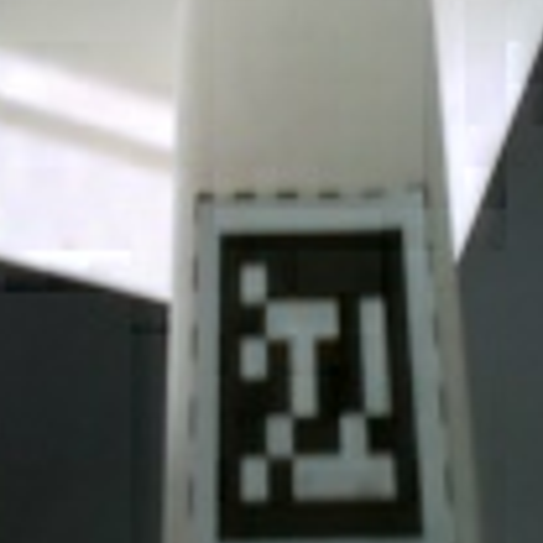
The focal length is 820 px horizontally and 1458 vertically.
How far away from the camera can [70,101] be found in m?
0.146

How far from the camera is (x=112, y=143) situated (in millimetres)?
150

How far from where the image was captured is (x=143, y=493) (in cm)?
24.7

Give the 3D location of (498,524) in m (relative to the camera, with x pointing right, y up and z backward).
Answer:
(0.072, -0.045, -0.260)

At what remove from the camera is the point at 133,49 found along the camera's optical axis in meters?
0.150

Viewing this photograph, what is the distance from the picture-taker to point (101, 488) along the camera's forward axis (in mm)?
245

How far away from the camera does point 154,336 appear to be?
0.714ft

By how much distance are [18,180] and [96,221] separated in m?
0.015

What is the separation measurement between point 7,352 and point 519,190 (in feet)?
0.437

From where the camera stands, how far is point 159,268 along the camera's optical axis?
0.163m

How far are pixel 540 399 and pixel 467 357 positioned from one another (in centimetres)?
2.5

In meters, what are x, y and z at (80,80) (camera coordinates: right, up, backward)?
(-0.033, 0.019, -0.144)

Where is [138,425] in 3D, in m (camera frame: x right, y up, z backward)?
(-0.038, -0.025, -0.233)

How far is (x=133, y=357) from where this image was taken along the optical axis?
22.0 cm

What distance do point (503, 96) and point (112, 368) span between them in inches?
4.55

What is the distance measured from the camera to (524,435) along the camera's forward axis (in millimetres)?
241

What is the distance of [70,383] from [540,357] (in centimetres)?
12.8
